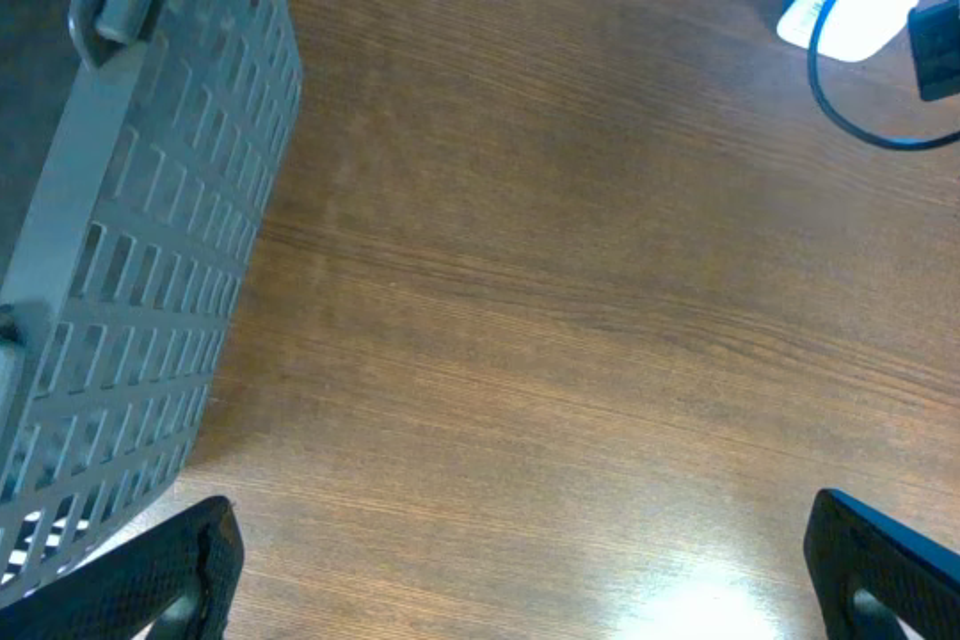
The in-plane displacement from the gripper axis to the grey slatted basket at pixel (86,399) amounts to 18 centimeters to the left and 6 centimeters down.
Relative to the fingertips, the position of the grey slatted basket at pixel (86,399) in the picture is higher.
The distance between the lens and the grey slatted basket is 24 centimeters.
